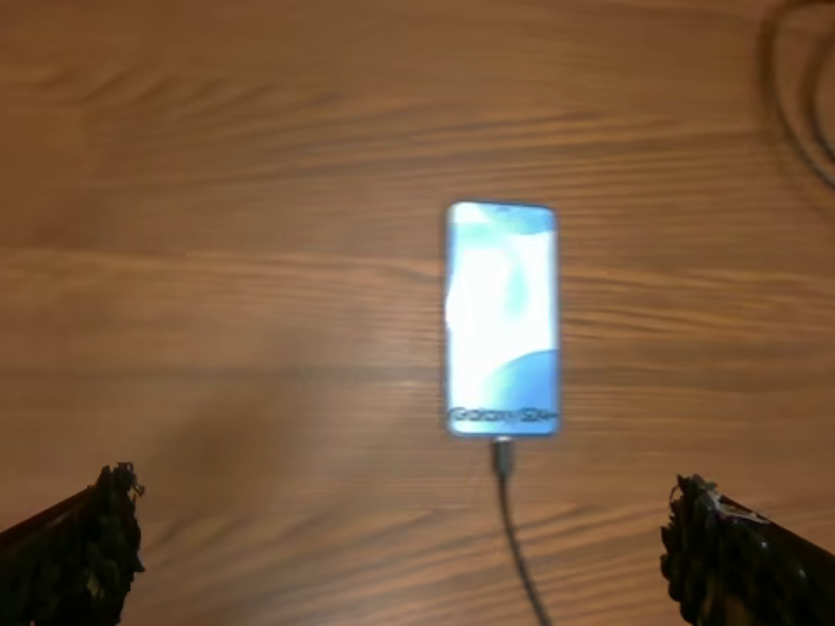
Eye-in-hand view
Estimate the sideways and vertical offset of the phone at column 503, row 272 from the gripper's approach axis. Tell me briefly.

It's 6.3 cm right and 7.0 cm down.

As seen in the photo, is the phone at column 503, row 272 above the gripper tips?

Yes.

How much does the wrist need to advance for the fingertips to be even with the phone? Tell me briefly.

About 28.5 cm, forward only.

